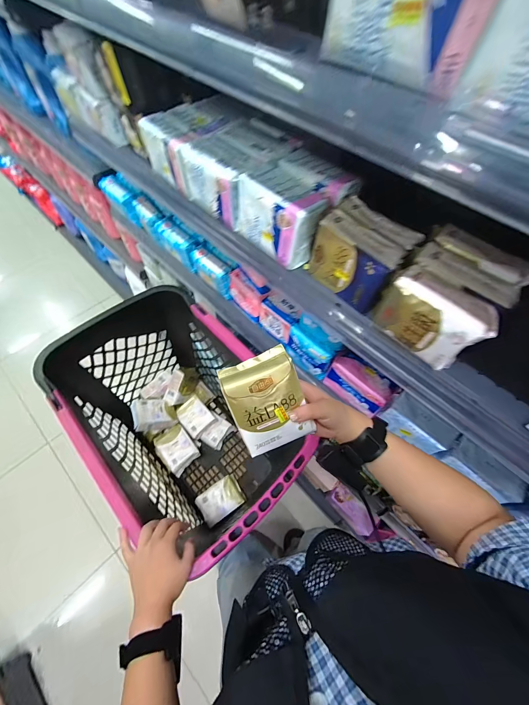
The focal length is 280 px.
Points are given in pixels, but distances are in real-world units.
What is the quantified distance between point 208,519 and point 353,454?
60.4 centimetres

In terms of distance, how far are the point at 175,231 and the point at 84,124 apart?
297mm

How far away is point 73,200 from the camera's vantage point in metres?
1.283

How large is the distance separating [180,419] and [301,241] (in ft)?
2.284

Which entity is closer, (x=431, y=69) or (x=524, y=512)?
(x=431, y=69)

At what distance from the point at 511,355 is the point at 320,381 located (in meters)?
0.321

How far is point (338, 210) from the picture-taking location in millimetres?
391

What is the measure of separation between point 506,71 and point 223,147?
0.384 meters

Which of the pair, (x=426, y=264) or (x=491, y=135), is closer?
(x=491, y=135)

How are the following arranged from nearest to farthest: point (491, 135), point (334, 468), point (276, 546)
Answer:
1. point (491, 135)
2. point (334, 468)
3. point (276, 546)

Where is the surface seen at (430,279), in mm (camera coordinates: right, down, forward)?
(193, -86, 328)

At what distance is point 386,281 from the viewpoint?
0.345m

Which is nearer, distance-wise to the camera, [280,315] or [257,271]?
[257,271]

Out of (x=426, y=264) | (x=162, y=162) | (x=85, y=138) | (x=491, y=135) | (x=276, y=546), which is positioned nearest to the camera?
(x=491, y=135)

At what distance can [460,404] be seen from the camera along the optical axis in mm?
362

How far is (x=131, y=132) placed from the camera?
22.48 inches

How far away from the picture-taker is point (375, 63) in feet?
0.726

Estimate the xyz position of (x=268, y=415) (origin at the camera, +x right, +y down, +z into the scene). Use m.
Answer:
(0.005, 0.076, 0.343)

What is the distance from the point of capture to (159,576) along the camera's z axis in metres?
0.400

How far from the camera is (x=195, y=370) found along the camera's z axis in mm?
971

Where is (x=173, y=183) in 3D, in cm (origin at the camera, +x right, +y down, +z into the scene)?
(-17.0, -31.7, 52.9)

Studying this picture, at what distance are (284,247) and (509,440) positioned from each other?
384 mm

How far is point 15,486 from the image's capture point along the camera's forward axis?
1374mm
